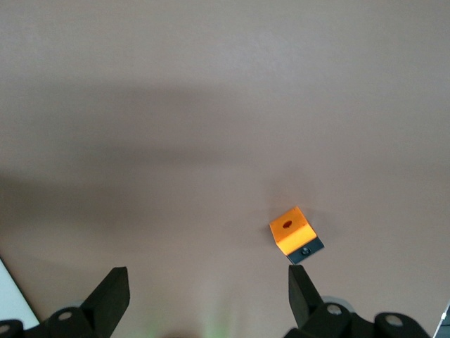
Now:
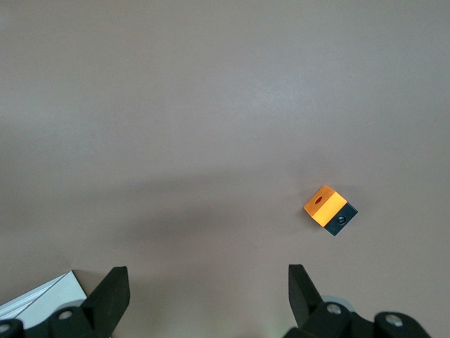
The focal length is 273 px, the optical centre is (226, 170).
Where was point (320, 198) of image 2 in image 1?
[290, 223]
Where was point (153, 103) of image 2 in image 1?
[116, 72]
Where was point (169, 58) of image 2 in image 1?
[145, 17]
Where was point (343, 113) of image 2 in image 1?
[338, 136]
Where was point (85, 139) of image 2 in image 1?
[18, 99]
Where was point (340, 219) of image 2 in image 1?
[305, 250]
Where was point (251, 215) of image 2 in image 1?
[212, 222]
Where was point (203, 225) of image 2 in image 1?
[156, 224]
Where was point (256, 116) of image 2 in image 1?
[241, 117]
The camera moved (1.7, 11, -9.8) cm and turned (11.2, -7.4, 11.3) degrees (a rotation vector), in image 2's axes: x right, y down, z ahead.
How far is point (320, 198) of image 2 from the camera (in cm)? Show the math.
Match in image 1: (290, 223)
Lens distortion: small
With the camera's turn undone = (290, 223) rotated by (-11.2, 7.4, -11.3) degrees = (349, 266)
Shift in y = 266 − 198 = 68 px
Pixels from centre = 266 − 170 = 96 px
Depth = (focal length × move down − pixels from centre × move ahead) ÷ shift = (273 × 11 − 96 × (-9.8)) ÷ 68 = (3003 − (-940.8)) ÷ 68 = 3943.8 ÷ 68 = 58.0 cm
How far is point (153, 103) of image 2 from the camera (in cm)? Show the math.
Match in image 1: (116, 72)
Lens distortion: small
With the camera's turn undone = (116, 72) rotated by (-11.2, 7.4, -11.3) degrees = (148, 149)
Shift in y = 149 − 103 = 46 px
Pixels from centre = 149 − 170 = -21 px
Depth = (focal length × move down − pixels from centre × move ahead) ÷ shift = (273 × 11 − (-21) × (-9.8)) ÷ 46 = (3003 − 205.8) ÷ 46 = 2797.2 ÷ 46 = 60.8 cm
